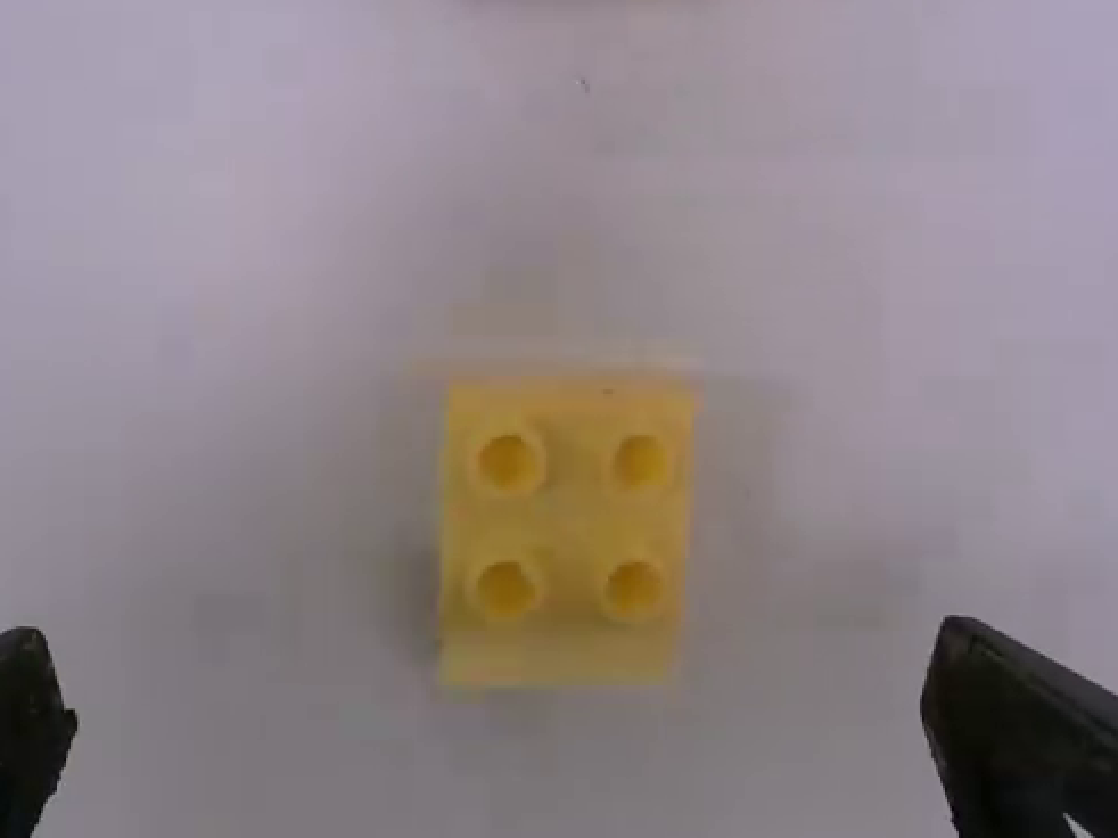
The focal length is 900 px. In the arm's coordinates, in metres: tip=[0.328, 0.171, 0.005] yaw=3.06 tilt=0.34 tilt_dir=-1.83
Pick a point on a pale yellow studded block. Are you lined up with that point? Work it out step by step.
Pale yellow studded block: pixel (563, 470)
Going straight down, the gripper lands at: (484, 600)
Offset right in the image: about 0.010 m
Offset up in the image: about 0.017 m
Image right, in the arm's axes = (cos(yaw), sin(yaw)) = (cos(3.06), sin(3.06)) = (-0.997, 0.082)
Image up, in the arm's axes = (-sin(yaw), cos(yaw)) = (-0.082, -0.997)
Move = offset right * image right + offset up * image up = 0.010 * (-0.997, 0.082) + 0.017 * (-0.082, -0.997) = (-0.011, -0.016) m
Target = tip + move = (0.328, 0.171) + (-0.011, -0.016) = (0.317, 0.155) m
Distance to move = sqrt((-0.011)^2 + (-0.016)^2) = 0.019 m
Lined up (within 0.02 m)? 0.019 < 0.02, so yes
